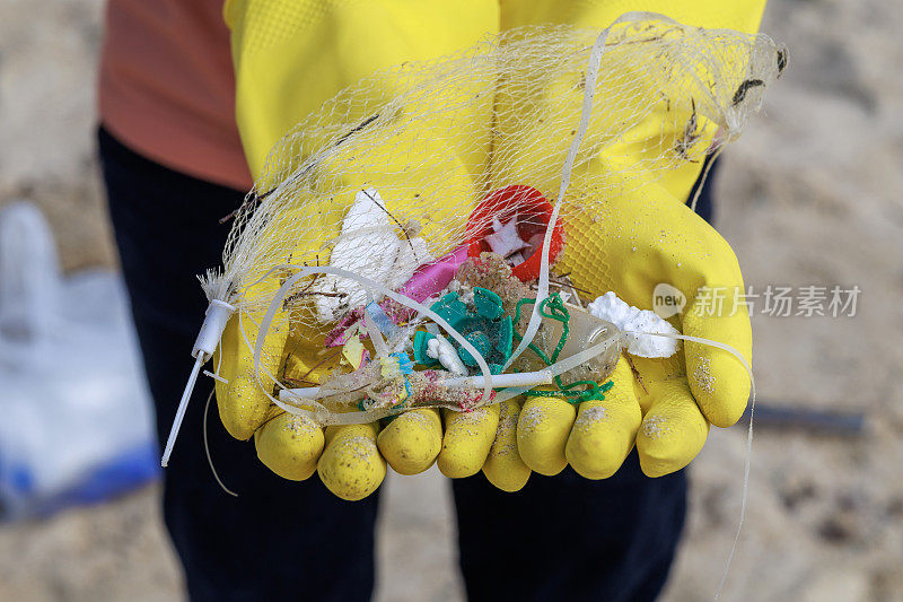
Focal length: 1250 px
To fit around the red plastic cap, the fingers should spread 37 millimetres.
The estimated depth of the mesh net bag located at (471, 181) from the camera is 503 millimetres.
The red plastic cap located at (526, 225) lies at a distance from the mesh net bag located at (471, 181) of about 29 millimetres.
